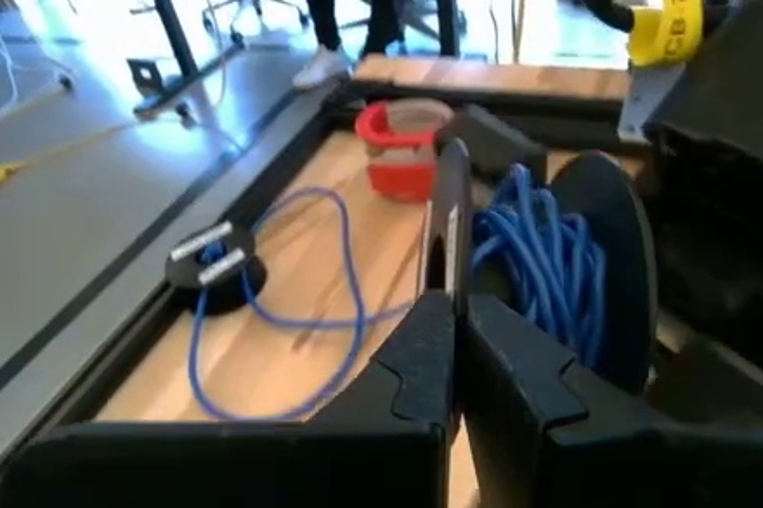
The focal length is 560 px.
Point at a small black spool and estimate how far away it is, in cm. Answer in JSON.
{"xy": [195, 276], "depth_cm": 40.5}
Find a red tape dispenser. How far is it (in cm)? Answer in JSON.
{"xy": [397, 143], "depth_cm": 45.9}
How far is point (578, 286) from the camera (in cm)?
12.1
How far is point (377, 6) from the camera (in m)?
2.61
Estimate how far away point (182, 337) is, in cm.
40.5
